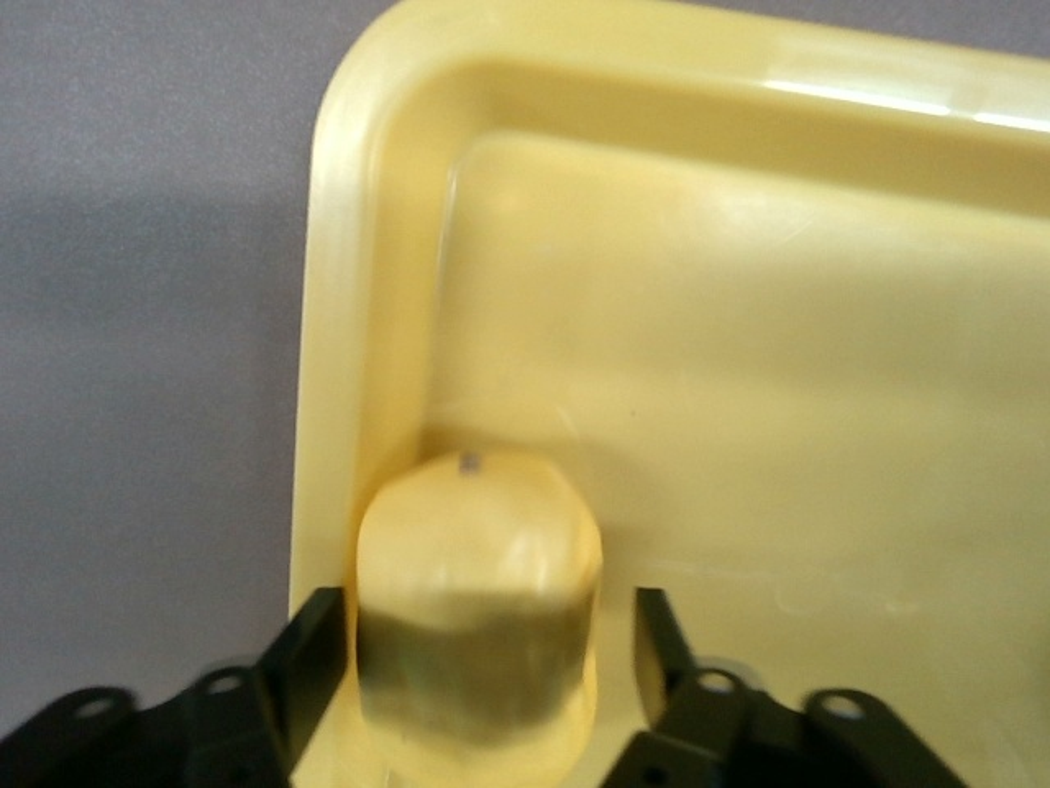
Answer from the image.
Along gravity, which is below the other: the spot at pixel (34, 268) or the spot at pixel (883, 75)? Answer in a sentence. The one that's lower is the spot at pixel (34, 268).
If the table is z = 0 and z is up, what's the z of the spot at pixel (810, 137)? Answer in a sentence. Measured up from the table, the spot at pixel (810, 137) is at 0.7 in.
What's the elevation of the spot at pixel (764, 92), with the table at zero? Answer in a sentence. Measured up from the table, the spot at pixel (764, 92) is at 1.1 in.
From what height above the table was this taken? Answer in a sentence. The lens's height over the table is 6.9 in.
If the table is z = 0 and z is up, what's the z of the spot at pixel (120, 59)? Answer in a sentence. Measured up from the table, the spot at pixel (120, 59) is at 0.0 in.
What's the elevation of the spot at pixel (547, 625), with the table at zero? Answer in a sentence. The spot at pixel (547, 625) is 1.9 in above the table.
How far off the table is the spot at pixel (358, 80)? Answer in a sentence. Measured up from the table, the spot at pixel (358, 80) is at 0.9 in.
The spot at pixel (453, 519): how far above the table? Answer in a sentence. Measured up from the table, the spot at pixel (453, 519) is at 1.7 in.
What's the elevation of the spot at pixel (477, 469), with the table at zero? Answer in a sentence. Measured up from the table, the spot at pixel (477, 469) is at 1.2 in.
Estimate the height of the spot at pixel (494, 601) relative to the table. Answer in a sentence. The spot at pixel (494, 601) is 2.0 in above the table.
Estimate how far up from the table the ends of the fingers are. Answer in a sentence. The fingertips are 1.3 in off the table.
